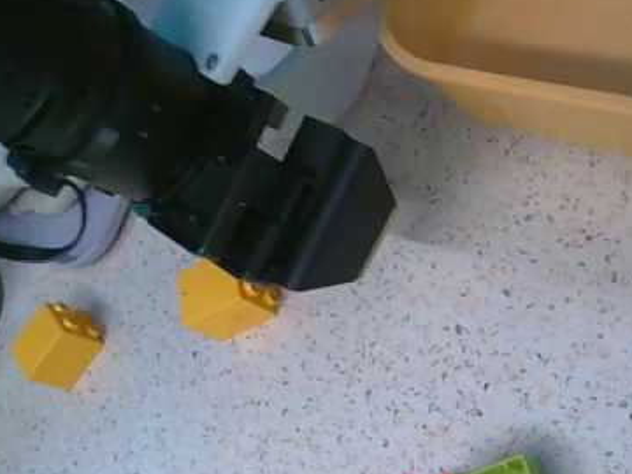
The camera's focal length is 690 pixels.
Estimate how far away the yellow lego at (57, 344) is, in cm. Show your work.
Physical size ≈ 4.3 cm
Opposite edges: (28, 323), (87, 367)
Size in pixels = √((87 − 28)² + (367 − 323)²) = 74 px
Depth = focal length × physical size ÷ size in pixels = 690 × 4.3 ÷ 74 = 40.1 cm
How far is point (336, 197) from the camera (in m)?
0.248
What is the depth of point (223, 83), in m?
0.239
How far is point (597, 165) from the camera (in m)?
0.295
